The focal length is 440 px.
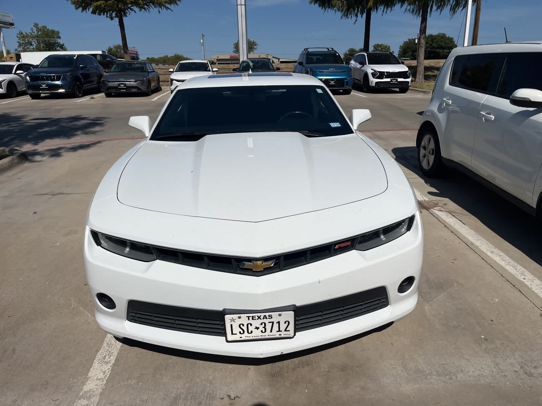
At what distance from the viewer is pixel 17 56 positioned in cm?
4194

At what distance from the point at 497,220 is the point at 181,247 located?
3.76m

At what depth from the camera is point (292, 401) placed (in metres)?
2.35

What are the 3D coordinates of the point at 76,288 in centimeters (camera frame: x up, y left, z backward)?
(-67, 153, -347)

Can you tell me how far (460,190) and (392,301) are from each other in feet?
12.1

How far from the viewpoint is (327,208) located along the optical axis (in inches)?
94.3

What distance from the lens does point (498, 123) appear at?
4.29m

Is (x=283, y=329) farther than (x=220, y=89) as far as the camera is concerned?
No

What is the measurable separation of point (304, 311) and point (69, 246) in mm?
2852

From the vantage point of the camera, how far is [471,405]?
228cm

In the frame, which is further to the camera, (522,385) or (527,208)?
(527,208)

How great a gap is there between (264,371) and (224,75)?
307 centimetres

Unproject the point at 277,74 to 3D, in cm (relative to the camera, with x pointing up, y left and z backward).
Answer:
(127, -7, -438)

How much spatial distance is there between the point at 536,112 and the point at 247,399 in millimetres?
3323

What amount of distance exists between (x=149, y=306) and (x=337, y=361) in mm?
1160

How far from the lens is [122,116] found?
12.7m

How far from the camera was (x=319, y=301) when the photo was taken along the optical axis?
226 centimetres

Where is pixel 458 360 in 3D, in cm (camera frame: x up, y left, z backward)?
(-94, -111, -262)

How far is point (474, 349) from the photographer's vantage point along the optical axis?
271cm

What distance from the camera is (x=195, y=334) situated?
7.55 feet

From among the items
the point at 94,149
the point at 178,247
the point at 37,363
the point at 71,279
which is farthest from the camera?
the point at 94,149

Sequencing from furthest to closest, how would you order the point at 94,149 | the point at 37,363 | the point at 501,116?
the point at 94,149 → the point at 501,116 → the point at 37,363
